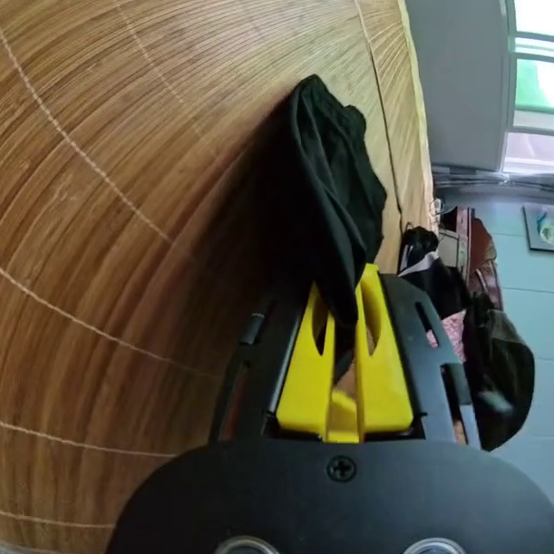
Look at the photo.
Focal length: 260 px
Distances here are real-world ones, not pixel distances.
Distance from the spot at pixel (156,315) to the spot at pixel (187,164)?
Straight line: 9.7 centimetres.
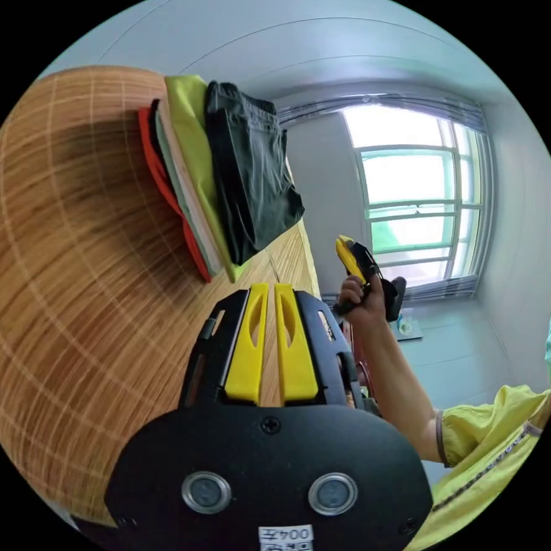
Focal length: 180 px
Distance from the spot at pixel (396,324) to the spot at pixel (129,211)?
Straight line: 285.9 centimetres.
